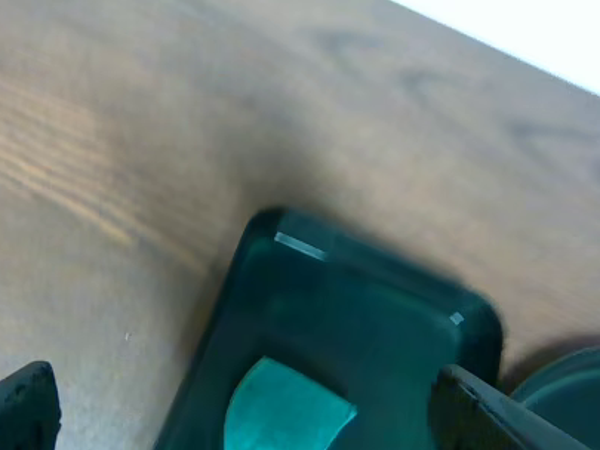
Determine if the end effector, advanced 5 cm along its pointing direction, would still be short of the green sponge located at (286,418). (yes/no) Yes
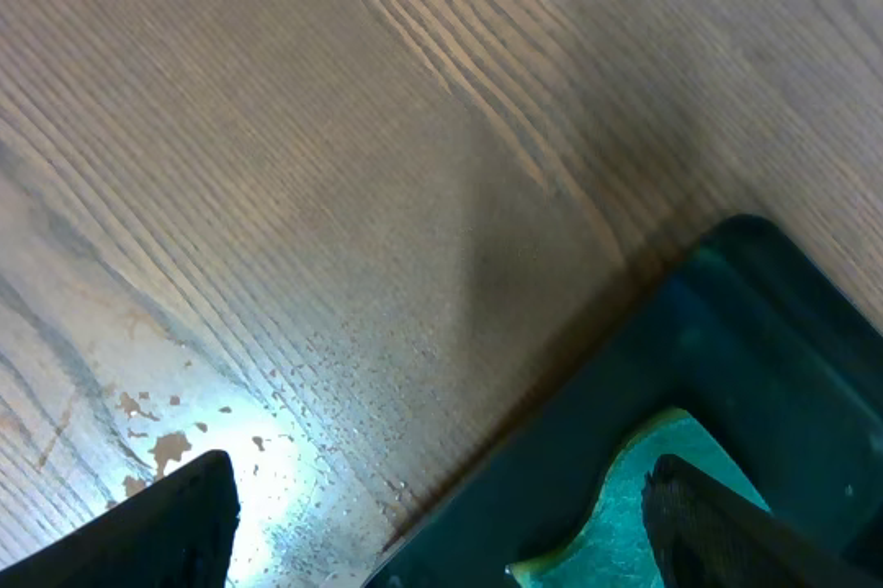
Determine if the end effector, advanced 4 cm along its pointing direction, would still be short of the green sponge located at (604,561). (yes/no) Yes
